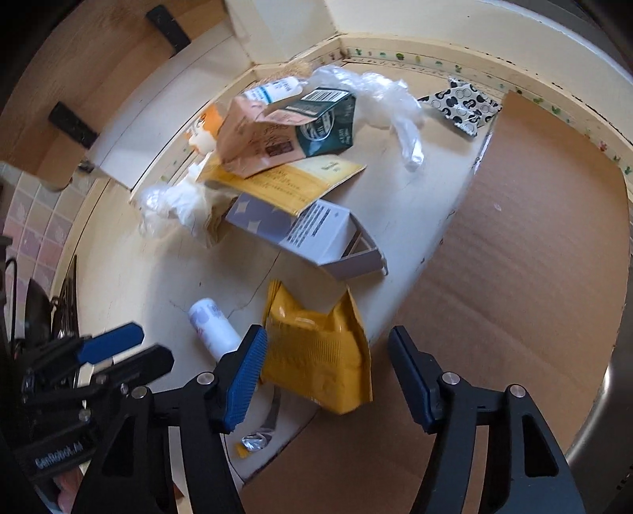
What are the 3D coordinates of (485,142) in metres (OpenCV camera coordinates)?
(0.134, -0.108, 0.153)

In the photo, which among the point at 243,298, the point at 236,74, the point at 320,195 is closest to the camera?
the point at 320,195

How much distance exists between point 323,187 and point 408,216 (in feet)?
0.197

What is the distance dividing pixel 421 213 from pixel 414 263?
0.037 m

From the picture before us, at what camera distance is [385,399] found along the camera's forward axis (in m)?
0.122

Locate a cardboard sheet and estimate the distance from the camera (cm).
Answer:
[534, 237], 11.7 cm

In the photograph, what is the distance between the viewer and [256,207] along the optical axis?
15.5 centimetres

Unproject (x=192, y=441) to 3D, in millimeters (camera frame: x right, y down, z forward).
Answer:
(-37, 47, 48)

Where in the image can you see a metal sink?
[617, 376]

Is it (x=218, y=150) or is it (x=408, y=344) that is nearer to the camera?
(x=408, y=344)

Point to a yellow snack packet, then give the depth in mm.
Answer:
(317, 356), 107 mm

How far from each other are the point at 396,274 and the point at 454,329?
0.163 ft

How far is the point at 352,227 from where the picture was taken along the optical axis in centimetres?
13.5

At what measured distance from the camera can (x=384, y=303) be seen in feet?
0.476

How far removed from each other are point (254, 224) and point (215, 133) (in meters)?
0.164

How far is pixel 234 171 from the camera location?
14.1 cm

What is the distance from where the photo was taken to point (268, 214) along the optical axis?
0.150m

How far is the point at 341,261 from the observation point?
0.130 m

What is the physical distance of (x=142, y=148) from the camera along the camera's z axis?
0.778 ft

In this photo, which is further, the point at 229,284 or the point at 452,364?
the point at 229,284
